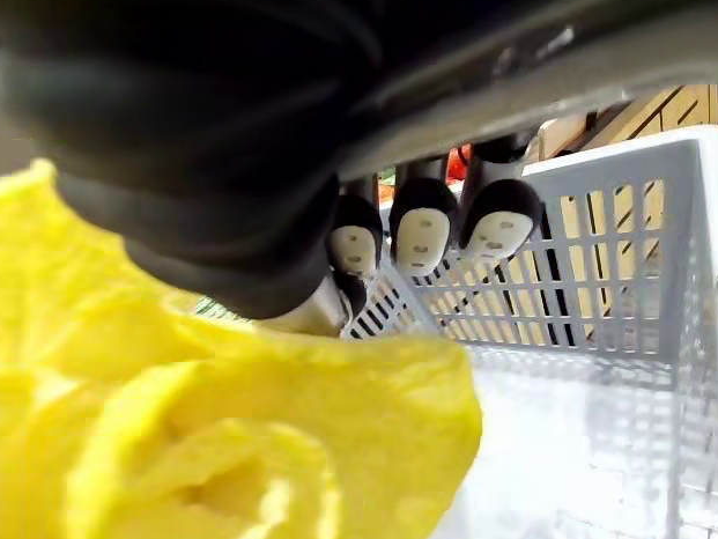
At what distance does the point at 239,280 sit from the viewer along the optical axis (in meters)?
0.07

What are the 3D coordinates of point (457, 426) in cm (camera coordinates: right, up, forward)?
(3.7, -5.9, 12.9)

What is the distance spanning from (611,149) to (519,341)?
187 millimetres

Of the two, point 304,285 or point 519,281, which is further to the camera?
point 519,281

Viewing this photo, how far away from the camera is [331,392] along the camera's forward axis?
0.12 meters

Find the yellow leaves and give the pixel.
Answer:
[223, 443]

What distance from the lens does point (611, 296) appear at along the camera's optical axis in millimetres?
263

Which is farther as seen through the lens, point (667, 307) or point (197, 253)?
point (667, 307)

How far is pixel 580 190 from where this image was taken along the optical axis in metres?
0.22

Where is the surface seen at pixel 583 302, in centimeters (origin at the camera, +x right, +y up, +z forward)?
(17.2, -2.6, 27.0)

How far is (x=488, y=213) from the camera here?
100 mm

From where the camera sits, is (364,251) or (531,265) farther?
(531,265)

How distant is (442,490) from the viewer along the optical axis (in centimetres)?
12.8

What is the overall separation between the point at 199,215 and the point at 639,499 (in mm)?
333

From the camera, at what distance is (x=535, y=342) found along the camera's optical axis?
0.33 metres

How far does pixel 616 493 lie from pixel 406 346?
0.801 feet

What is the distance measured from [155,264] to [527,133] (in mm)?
93

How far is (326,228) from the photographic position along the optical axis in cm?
7.6
